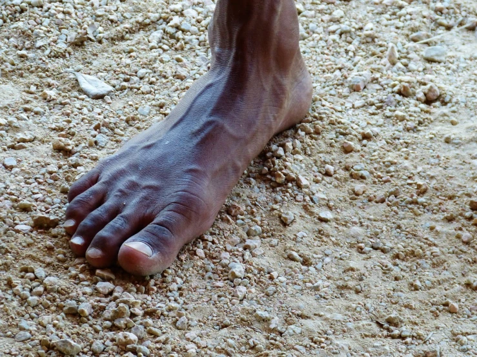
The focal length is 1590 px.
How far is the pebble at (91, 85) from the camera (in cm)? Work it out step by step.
Opposite edges: (73, 72), (110, 92)
True size ≈ 3.1 cm
Size in the image = √((110 − 73)² + (92 − 72)²) = 42 px
Distance from the camera = focal length × true size / size in the image = 1590 × 3.1 / 42 = 117.4 cm
